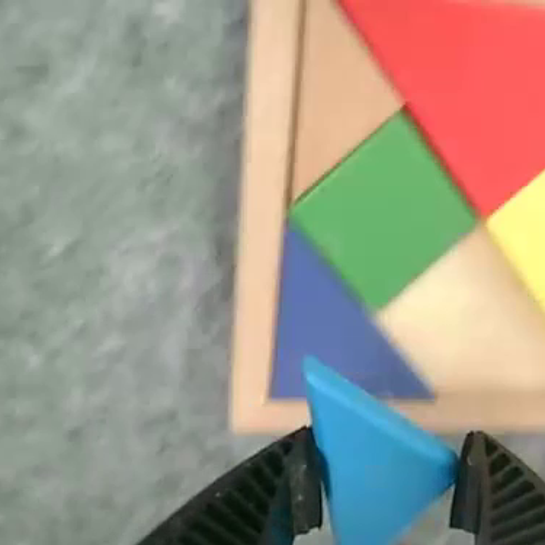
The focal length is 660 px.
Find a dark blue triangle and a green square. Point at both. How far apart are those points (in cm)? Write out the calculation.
Dark blue triangle: pixel (324, 323), depth ≈ 18.3 cm
Green square: pixel (382, 217), depth ≈ 17.4 cm
Difference in the image plane ≈ 3.2 cm
Depth difference = 18.3 − 17.4 = 0.9 cm
Total distance = √(difference in the image plane² + depth difference²) = √(3.2² + 0.9²) = 3.3 cm
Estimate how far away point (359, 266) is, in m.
0.178
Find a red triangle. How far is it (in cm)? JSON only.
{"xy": [502, 80], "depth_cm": 16.8}
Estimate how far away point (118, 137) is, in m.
0.155
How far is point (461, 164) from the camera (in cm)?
17.4
